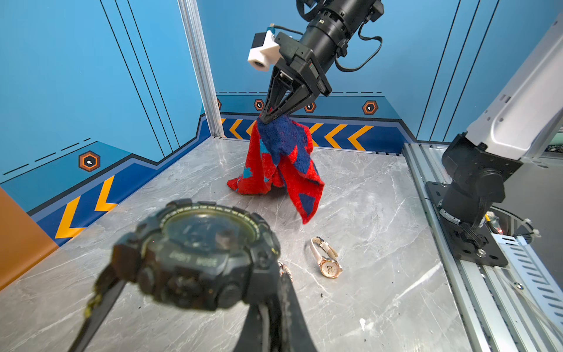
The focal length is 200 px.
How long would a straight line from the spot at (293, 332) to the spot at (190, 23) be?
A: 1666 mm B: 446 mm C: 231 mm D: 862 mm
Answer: D
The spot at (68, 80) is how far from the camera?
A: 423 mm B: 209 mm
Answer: A
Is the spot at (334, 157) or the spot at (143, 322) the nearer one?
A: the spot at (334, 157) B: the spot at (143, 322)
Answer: B
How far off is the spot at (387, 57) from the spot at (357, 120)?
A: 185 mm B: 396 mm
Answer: A
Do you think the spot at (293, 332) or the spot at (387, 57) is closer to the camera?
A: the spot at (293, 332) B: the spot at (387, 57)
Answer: A
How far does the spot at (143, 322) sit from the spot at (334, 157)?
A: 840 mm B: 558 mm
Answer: B
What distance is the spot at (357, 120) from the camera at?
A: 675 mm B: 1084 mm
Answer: A
